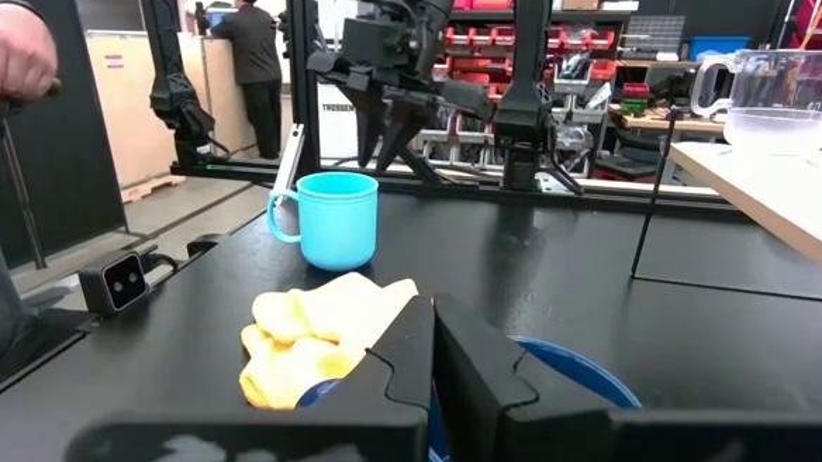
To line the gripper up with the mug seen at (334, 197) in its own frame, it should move 64 millimetres to the left and 72 millimetres down.
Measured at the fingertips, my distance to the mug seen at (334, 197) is 362 millimetres.
